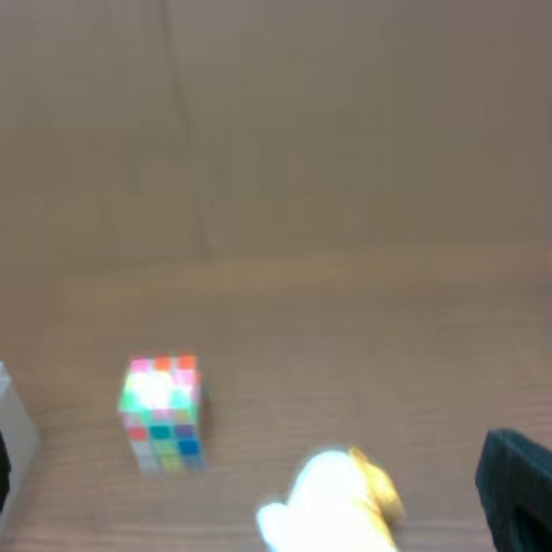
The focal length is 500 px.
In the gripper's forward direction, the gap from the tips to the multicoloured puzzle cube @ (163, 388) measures 24.5 centimetres.
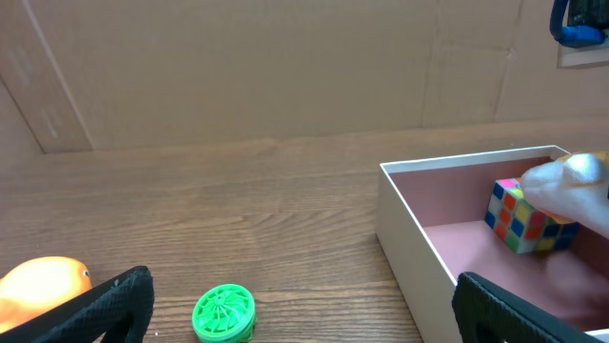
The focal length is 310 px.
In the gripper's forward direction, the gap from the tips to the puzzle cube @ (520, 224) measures 17.6 centimetres.
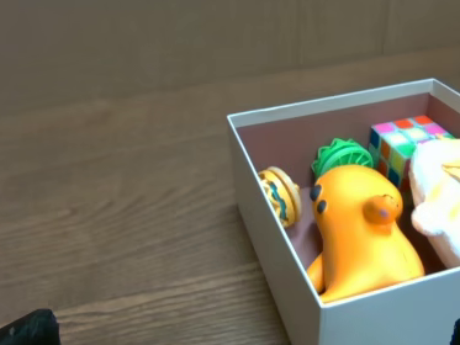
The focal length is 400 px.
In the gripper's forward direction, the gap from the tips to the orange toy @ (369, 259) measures 12.1 centimetres.
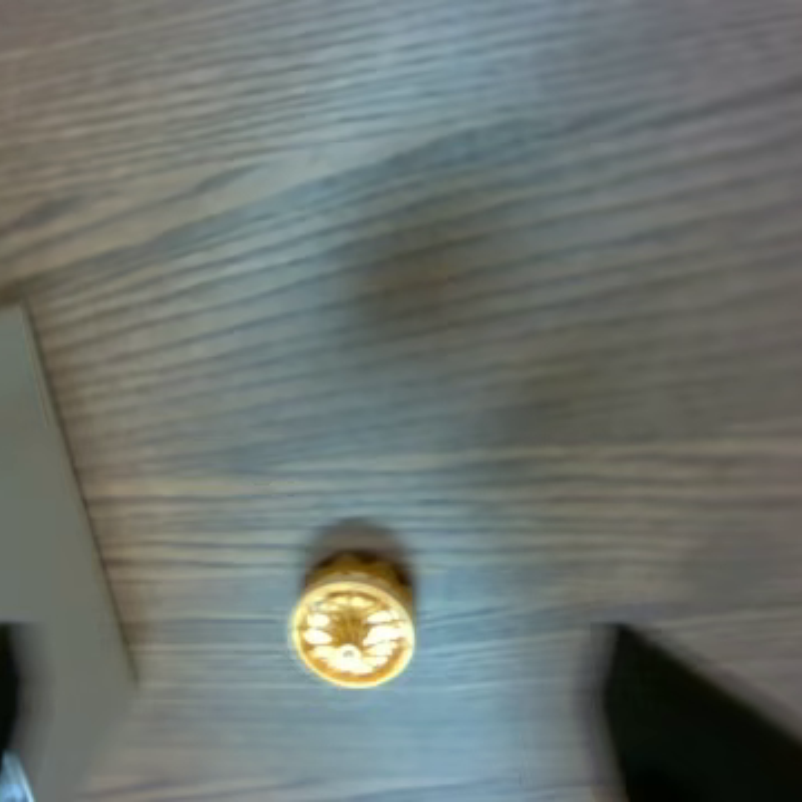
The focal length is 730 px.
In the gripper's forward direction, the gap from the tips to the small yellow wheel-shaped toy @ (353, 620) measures 15.6 centimetres.
